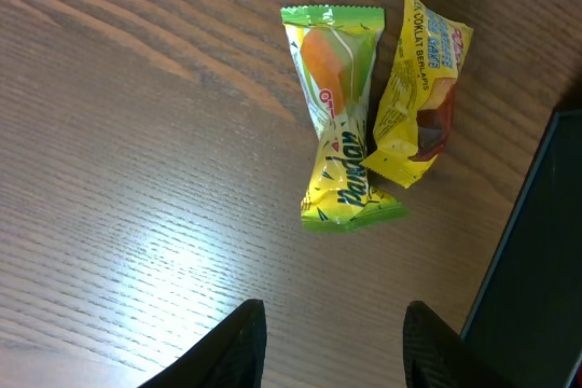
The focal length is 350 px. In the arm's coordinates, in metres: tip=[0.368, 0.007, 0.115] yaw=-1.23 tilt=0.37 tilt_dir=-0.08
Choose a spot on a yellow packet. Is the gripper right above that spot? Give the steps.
Yellow packet: pixel (412, 128)
Spot straight below the gripper: (299, 223)
Gap right in the picture ~ 0.056 m
Gap up in the picture ~ 0.057 m
Picture right, in the arm's axes = (cos(yaw), sin(yaw)) = (cos(-1.23), sin(-1.23)) = (0.334, -0.942)
Picture up, in the arm's axes = (-sin(yaw), cos(yaw)) = (0.942, 0.334)
Move = gap right * picture right + gap up * picture up = 0.056 * (0.334, -0.942) + 0.057 * (0.942, 0.334) = (0.072, -0.034) m
Target = tip + move = (0.368, 0.007) + (0.072, -0.034) = (0.440, -0.027) m
Distance to move = sqrt(0.072**2 + (-0.034)**2) = 0.080 m
Lined up (within 0.02 m)? 0.080 >= 0.02, so no
